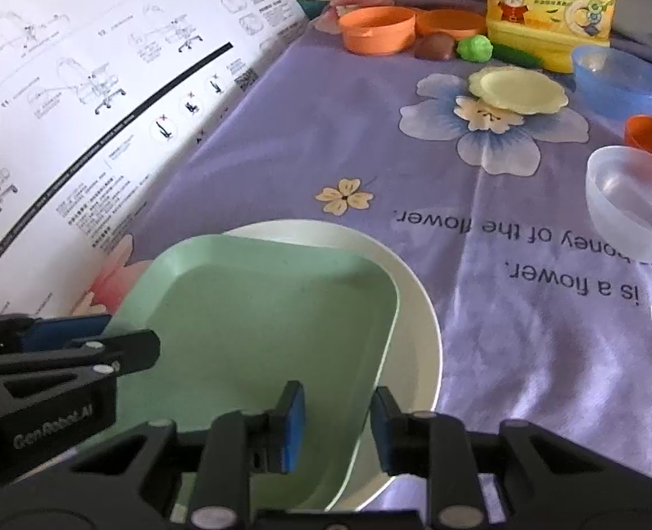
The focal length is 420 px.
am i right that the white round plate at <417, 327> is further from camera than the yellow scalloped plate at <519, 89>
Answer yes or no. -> no
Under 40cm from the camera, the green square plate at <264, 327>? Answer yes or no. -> yes
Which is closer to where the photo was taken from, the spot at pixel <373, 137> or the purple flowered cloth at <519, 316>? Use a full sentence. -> Looking at the spot at pixel <373, 137> and the purple flowered cloth at <519, 316>, the camera sits closer to the purple flowered cloth at <519, 316>.
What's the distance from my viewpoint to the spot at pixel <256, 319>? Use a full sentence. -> The distance between the lens and the spot at pixel <256, 319> is 19.6cm.
